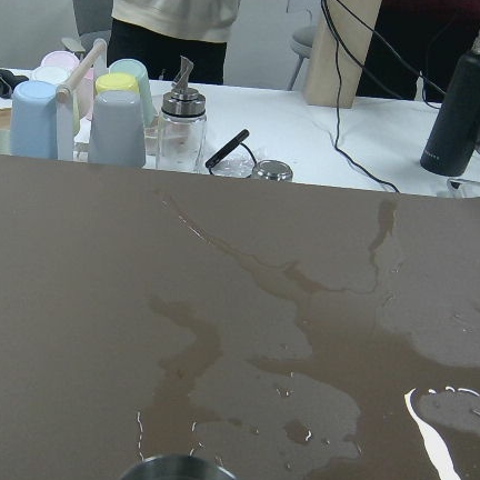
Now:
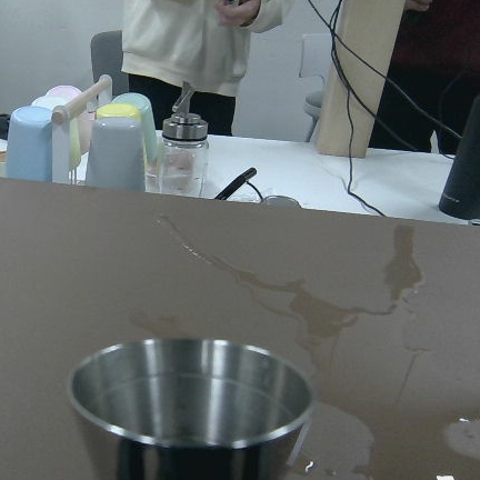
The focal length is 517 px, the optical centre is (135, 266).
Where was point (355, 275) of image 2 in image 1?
[343, 253]
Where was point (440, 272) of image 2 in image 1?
[418, 252]
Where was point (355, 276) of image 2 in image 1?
[343, 254]
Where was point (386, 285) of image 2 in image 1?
[370, 263]
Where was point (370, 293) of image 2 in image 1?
[357, 272]
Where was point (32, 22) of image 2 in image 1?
out of view
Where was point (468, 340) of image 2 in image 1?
[440, 319]
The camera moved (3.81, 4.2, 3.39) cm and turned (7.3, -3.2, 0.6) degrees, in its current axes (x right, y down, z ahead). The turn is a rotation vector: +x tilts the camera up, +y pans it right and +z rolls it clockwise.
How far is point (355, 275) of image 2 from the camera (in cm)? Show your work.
Same point in image 1: (343, 253)
Lens distortion: small
Without the rotation = (343, 253) rotated by (-7.3, 3.2, -0.6) degrees = (379, 317)
Parallax in y = 317 - 275 = 42 px
Pixels from centre = 317 - 266 = 51 px
Depth = (focal length * move down - pixels from centre * move ahead) / parallax = (517 * 4.2 - 51 * 3.39) / 42 = (2171.4 - 172.89) / 42 = 1998.51 / 42 = 47.6 cm
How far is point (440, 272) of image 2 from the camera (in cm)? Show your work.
Same point in image 1: (418, 252)
Lens distortion: small
Without the rotation = (418, 252) rotated by (-7.3, 3.2, -0.6) degrees = (458, 315)
Parallax in y = 315 - 272 = 43 px
Pixels from centre = 315 - 266 = 49 px
Depth = (focal length * move down - pixels from centre * move ahead) / parallax = (517 * 4.2 - 49 * 3.39) / 43 = (2171.4 - 166.11) / 43 = 2005.29 / 43 = 46.6 cm
